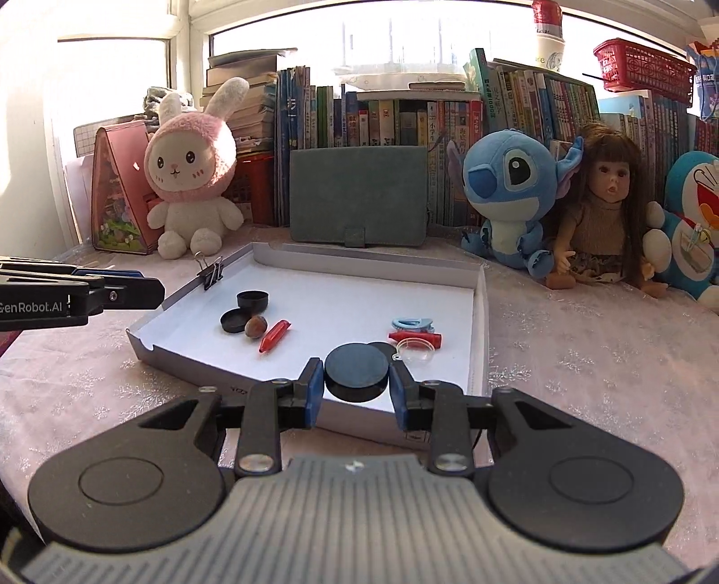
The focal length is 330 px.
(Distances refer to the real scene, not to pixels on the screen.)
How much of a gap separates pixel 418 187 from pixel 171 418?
1.484 ft

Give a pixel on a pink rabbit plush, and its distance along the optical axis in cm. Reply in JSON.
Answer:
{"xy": [190, 180], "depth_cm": 45.4}

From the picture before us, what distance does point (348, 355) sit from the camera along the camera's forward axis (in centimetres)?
12.7

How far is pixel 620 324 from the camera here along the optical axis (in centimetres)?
29.5

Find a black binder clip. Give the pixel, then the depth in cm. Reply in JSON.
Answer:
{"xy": [211, 273], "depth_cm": 36.2}

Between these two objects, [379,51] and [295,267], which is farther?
[379,51]

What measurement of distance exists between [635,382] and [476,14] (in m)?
0.771

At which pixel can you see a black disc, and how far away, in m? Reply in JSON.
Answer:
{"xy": [357, 370], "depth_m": 0.122}

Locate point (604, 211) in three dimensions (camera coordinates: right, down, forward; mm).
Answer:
(344, -103, 362)

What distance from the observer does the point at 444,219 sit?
0.562m

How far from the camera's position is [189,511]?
40 millimetres

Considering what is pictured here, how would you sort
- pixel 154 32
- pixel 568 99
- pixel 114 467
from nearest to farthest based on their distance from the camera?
pixel 114 467, pixel 568 99, pixel 154 32

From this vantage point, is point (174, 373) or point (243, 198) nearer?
point (174, 373)

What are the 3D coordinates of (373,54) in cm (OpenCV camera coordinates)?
(4.4, -56.5, 67.7)

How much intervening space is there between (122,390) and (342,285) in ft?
0.861

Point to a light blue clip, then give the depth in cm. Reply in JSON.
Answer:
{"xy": [412, 324], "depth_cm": 30.0}

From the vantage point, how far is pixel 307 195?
20.00 inches

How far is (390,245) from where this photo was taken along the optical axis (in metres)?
0.503

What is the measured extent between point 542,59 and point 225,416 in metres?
0.729

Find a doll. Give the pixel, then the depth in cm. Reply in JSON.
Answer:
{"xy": [601, 212], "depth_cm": 36.4}

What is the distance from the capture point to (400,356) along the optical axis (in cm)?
27.5

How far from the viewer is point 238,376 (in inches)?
8.35

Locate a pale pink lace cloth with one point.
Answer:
(585, 359)
